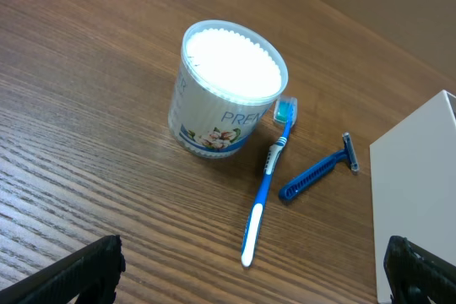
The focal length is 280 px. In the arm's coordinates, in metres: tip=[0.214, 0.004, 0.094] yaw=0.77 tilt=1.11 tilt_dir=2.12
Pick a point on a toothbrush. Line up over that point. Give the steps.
Toothbrush: pixel (285, 105)
Going straight down, the gripper lands at: (188, 292)
Gap right in the picture ≈ 0.079 m
Gap up in the picture ≈ 0.191 m
Picture right, in the arm's axes = (cos(yaw), sin(yaw)) = (cos(0.77), sin(0.77)) = (0.718, 0.696)
Picture up, in the arm's axes = (-sin(yaw), cos(yaw)) = (-0.696, 0.718)
Move = gap right * picture right + gap up * picture up = 0.079 * (0.718, 0.696) + 0.191 * (-0.696, 0.718) = (-0.076, 0.192) m
Target = tip + move = (0.214, 0.004) + (-0.076, 0.192) = (0.138, 0.196) m
Length of the move = sqrt((-0.076)^2 + 0.192^2) = 0.206 m
Lined up before moving (within 0.02 m)? 0.206 >= 0.02, so no
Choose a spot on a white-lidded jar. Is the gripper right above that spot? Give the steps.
White-lidded jar: pixel (218, 109)
Going straight down, the gripper lands at: (188, 292)
Gap right in the picture ≈ -0.007 m, ignoring height (the point only appears right of the landing spot because of the viewpoint)
Gap up in the picture ≈ 0.105 m
Picture right, in the arm's axes = (cos(yaw), sin(yaw)) = (cos(0.77), sin(0.77)) = (0.718, 0.696)
Picture up, in the arm's axes = (-sin(yaw), cos(yaw)) = (-0.696, 0.718)
Move = gap right * picture right + gap up * picture up = -0.007 * (0.718, 0.696) + 0.105 * (-0.696, 0.718) = (-0.078, 0.071) m
Target = tip + move = (0.214, 0.004) + (-0.078, 0.071) = (0.136, 0.075) m
Length of the move = sqrt((-0.078)^2 + 0.071^2) = 0.105 m
Lined up (within 0.02 m)? 0.105 >= 0.02, so no
